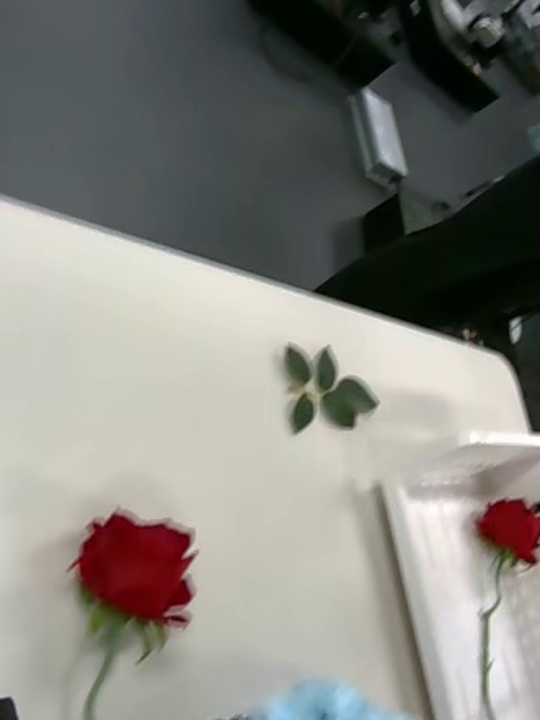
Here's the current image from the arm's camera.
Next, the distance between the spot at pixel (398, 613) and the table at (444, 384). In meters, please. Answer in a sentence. The distance of the spot at pixel (398, 613) from the table at (444, 384) is about 0.35 m.
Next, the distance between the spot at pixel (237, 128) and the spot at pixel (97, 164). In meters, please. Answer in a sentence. The distance of the spot at pixel (237, 128) from the spot at pixel (97, 164) is about 0.62 m.
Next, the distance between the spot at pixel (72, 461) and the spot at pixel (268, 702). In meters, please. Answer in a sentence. The distance of the spot at pixel (72, 461) from the spot at pixel (268, 702) is about 0.25 m.
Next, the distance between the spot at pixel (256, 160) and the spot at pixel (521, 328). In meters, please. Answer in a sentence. The distance of the spot at pixel (256, 160) from the spot at pixel (521, 328) is about 1.78 m.
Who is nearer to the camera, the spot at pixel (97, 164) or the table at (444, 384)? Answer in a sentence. Between the spot at pixel (97, 164) and the table at (444, 384), the one that comes first in depth is the table at (444, 384).
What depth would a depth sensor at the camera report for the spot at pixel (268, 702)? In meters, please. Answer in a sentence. In camera coordinates, the spot at pixel (268, 702) has a depth of 0.50 m.
